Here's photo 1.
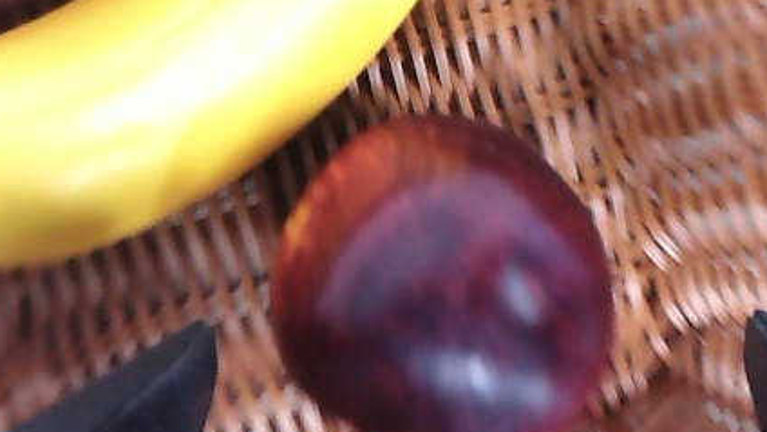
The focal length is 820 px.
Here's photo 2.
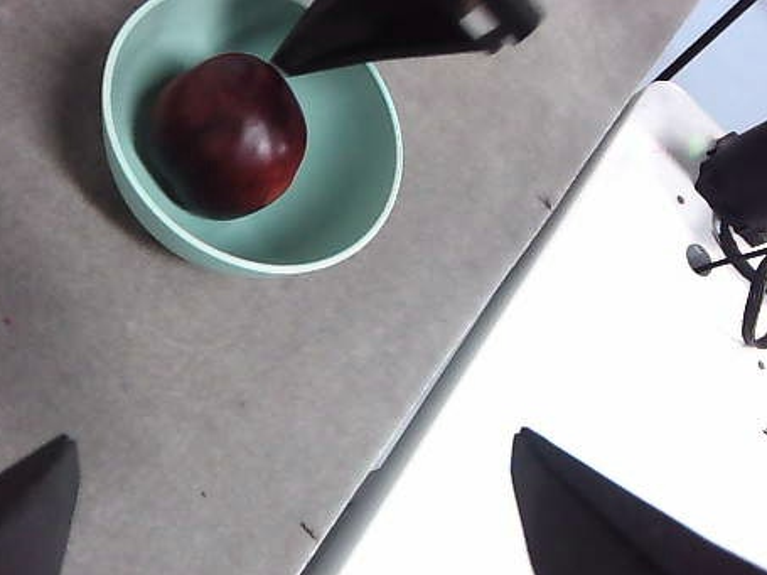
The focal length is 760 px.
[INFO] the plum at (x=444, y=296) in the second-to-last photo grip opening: 56 mm
